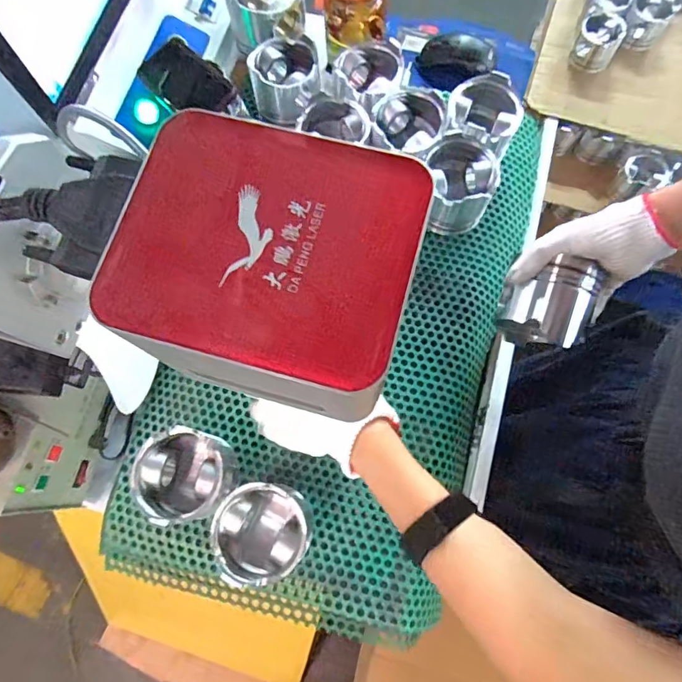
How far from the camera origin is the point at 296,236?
7.39 inches

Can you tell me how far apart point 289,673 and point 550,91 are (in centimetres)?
152.6

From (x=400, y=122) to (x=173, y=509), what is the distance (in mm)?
542

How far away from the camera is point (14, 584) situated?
4.119 ft

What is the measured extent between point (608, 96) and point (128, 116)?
3.471 ft

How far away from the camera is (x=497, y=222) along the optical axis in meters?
0.655

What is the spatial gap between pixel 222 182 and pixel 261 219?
25mm

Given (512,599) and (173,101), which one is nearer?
(512,599)

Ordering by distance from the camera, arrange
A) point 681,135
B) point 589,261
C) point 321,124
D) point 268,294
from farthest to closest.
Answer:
point 681,135 → point 321,124 → point 589,261 → point 268,294

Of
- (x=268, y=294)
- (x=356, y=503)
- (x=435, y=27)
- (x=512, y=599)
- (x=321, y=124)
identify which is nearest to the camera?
(x=268, y=294)

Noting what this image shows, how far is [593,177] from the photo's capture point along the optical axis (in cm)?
119.7

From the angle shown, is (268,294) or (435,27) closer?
(268,294)

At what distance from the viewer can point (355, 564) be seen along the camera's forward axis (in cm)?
52.0

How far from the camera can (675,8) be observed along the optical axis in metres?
1.129

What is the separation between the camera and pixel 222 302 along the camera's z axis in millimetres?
180

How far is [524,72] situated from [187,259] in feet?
2.570

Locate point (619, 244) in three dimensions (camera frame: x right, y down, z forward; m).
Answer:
(0.257, -0.090, 0.447)

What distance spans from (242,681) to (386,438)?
1123 millimetres

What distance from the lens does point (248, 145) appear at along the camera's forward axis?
19.8 cm

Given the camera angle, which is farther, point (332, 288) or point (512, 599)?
point (512, 599)

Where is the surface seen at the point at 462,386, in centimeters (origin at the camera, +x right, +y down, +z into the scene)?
(14.8, 5.5, 58.3)

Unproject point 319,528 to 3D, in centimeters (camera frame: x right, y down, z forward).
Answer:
(-2.4, 20.8, 53.1)

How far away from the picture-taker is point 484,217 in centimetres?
64.9
